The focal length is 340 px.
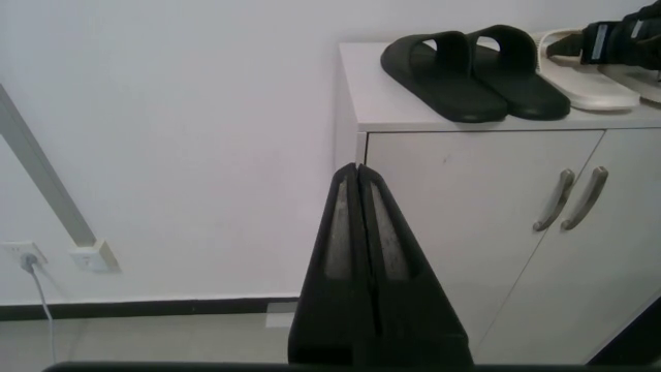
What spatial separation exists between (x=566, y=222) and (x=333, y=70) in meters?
0.40

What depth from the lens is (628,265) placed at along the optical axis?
1.568 feet

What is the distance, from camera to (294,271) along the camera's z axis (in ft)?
2.79

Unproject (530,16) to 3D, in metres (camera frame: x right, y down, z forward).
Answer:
(0.331, -0.282, 0.532)

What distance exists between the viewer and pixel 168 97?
0.56 m

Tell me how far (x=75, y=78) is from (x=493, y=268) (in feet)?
2.31

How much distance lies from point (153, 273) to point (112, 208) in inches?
8.55

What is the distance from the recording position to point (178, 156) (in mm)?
632

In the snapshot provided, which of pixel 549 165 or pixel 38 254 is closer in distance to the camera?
pixel 549 165

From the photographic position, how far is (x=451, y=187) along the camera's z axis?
358 mm

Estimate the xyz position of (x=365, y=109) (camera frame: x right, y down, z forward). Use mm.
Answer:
(37, -77, 320)

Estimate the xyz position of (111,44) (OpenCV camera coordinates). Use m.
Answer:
(-0.332, -0.223, 0.510)

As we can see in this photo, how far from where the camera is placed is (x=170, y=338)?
88.3 cm

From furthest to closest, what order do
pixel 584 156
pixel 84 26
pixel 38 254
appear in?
pixel 38 254, pixel 84 26, pixel 584 156

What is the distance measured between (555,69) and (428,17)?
21.5cm

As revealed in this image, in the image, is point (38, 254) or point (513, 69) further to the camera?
point (38, 254)

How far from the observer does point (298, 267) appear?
0.82 meters

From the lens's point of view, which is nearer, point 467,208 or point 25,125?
point 467,208

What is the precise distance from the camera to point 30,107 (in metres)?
0.56

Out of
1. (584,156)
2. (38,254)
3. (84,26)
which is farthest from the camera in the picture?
(38,254)

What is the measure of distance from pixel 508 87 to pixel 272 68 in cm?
36.0

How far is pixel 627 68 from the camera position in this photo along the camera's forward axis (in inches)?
14.92

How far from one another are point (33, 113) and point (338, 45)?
0.53 meters
